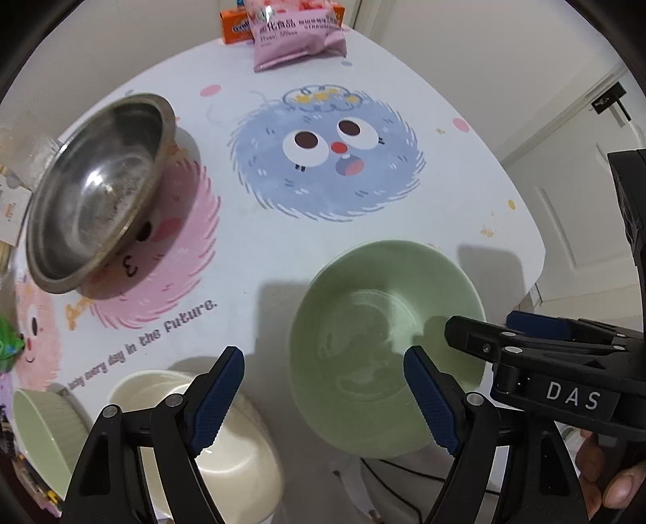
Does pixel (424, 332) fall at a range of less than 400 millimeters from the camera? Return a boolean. true
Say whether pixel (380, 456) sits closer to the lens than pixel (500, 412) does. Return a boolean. false
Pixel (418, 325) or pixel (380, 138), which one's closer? pixel (418, 325)
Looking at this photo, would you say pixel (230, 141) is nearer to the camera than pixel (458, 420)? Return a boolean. false
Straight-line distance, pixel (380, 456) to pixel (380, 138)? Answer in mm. 255 millimeters
